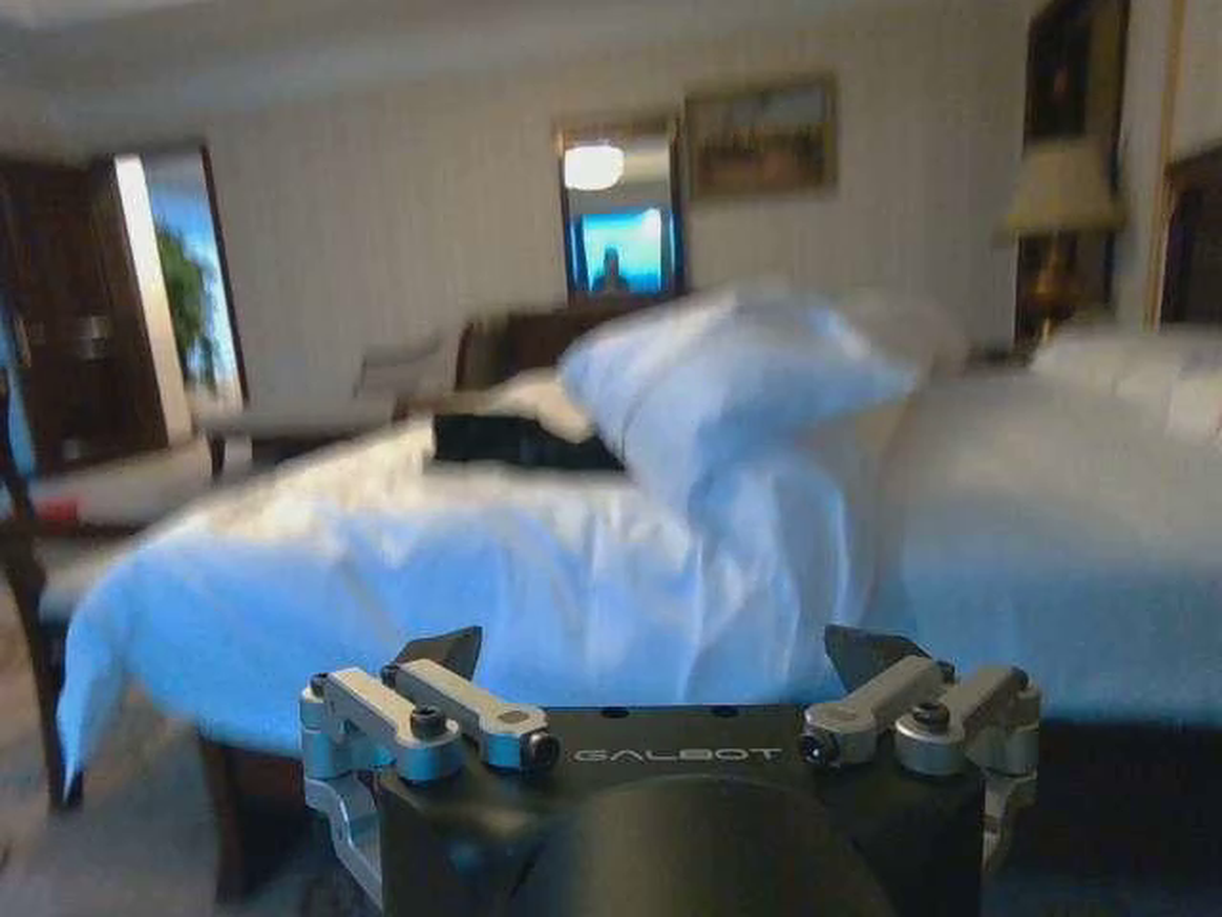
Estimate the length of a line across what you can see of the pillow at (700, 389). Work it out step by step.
Actual span ≈ 37.5 cm
Endpoints: (606, 440), (839, 316)
Apparent span = √((839 - 606)² + (440 - 316)²) = 264 px
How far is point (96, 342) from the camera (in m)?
4.938
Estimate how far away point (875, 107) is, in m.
3.943
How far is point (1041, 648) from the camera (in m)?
0.853
